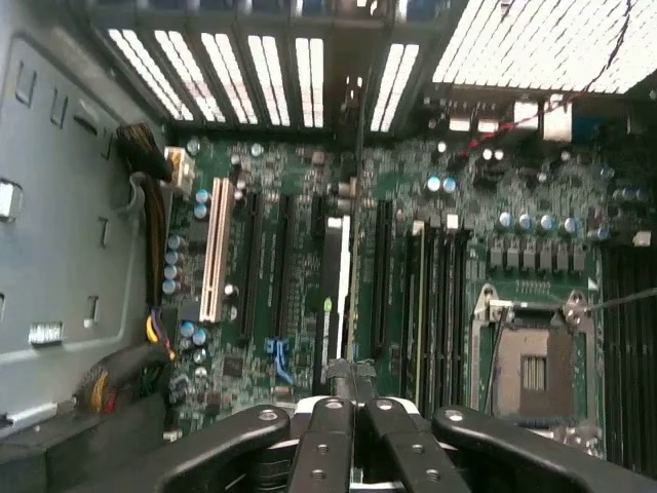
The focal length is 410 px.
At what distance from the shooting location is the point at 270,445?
95mm

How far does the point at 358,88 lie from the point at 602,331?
0.208 metres

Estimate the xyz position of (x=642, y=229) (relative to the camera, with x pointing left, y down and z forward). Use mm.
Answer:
(-201, -14, 256)

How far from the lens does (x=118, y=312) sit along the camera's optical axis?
21.7cm

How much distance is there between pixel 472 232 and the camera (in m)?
0.242

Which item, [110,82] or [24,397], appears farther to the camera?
[110,82]

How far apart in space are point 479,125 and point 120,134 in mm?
206

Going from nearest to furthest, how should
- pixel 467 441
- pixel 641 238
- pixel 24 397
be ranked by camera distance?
pixel 467 441 < pixel 24 397 < pixel 641 238

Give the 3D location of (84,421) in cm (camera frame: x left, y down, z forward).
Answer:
(9.7, 6.8, 16.0)

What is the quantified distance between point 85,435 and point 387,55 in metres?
0.197

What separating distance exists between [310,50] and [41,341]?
164 millimetres

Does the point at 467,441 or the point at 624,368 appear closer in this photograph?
the point at 467,441

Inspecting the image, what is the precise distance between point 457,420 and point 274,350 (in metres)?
0.154

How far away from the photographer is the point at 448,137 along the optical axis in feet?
0.859

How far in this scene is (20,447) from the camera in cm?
13.0

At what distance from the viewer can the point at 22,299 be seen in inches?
5.77

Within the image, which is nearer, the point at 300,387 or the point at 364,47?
the point at 364,47

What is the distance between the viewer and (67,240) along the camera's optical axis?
0.171m

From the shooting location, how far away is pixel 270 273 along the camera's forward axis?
252 millimetres

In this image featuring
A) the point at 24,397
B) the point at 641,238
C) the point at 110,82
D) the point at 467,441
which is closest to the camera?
the point at 467,441

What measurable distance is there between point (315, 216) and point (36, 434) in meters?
0.173

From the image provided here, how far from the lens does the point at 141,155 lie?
19.5 centimetres

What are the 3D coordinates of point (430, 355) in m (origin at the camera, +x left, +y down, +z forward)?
(-0.062, 0.063, 0.243)
